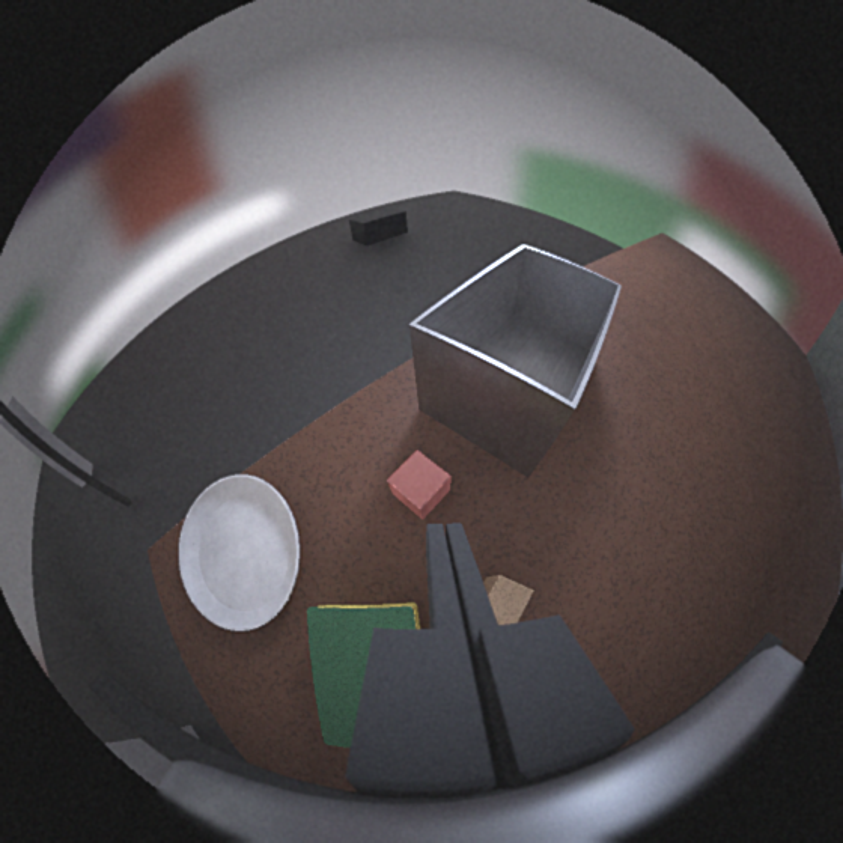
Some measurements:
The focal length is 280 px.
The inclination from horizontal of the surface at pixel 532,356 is 0 degrees.
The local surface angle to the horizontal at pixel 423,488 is 1 degree.
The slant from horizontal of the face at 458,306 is 90 degrees.
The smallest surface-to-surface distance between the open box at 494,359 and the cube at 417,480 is 1.8 inches.
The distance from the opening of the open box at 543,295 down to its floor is 3.9 inches.
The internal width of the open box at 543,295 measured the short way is 4.6 inches.
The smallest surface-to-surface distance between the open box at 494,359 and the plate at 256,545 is 5.9 inches.
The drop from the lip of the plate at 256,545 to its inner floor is 0.6 inches.
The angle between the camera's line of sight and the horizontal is 57 degrees.
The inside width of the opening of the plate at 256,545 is 5.5 inches.
